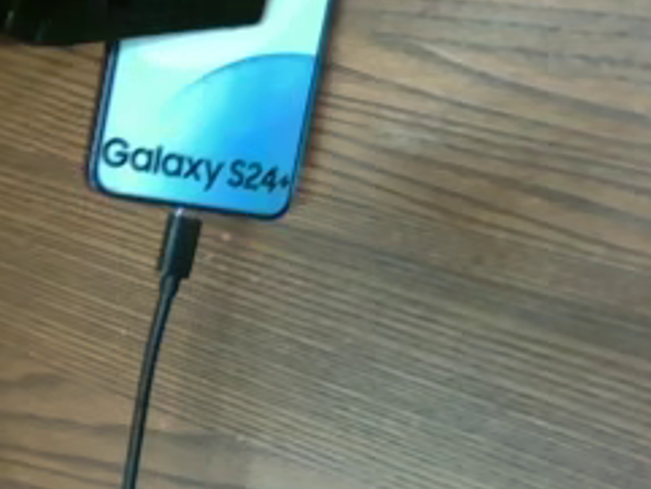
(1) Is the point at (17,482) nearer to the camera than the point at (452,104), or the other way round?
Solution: the point at (452,104)
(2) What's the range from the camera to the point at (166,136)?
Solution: roughly 306 mm
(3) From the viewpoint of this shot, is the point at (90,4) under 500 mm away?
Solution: yes
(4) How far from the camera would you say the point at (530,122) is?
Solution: roughly 298 mm
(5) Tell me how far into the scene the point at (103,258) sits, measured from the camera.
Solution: roughly 348 mm
